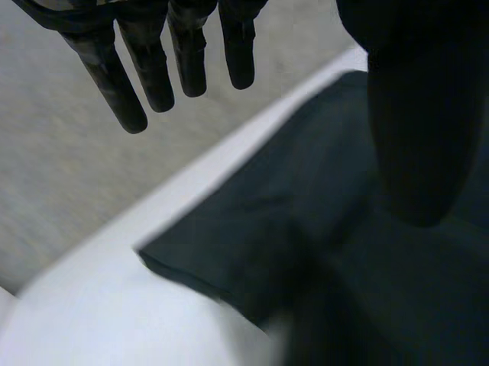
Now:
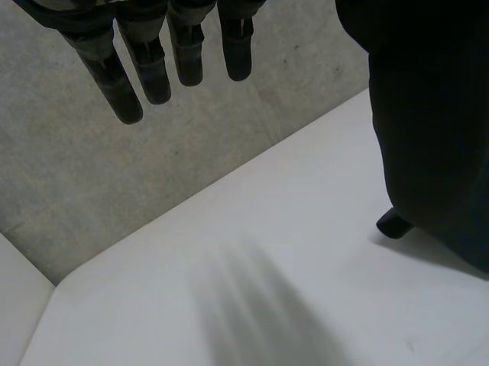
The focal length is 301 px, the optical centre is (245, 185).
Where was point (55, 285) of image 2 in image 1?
[14, 295]
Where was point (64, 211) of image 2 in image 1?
[17, 223]
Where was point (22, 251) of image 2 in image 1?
out of view
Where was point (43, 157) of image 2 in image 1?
out of view
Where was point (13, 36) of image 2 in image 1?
out of view
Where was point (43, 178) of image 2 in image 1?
out of view
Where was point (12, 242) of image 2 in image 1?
out of view
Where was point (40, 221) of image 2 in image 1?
out of view
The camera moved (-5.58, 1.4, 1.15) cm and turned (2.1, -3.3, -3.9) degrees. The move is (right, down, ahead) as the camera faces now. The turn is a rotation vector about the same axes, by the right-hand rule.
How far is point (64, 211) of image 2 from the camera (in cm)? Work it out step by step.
Same point in image 1: (17, 223)
Lens distortion: small
Corrected for the turn = (17, 223) rotated by (-2.1, 3.3, 3.9) degrees = (40, 218)
Shift in x = 40 - 64 = -24 px
Pixels from centre = 40 - 245 = -205 px
Depth = (focal length × move right - pixels from centre × move ahead) / shift = (301 × (-5.58) - (-205) × 1.15) / (-24) = (-1679.58 - (-235.75)) / (-24) = -1443.83 / (-24) = 60.2 cm
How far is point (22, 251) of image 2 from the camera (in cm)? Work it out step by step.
Same point in image 1: out of view, so can't triangulate
Depth ≈ 58.5 cm
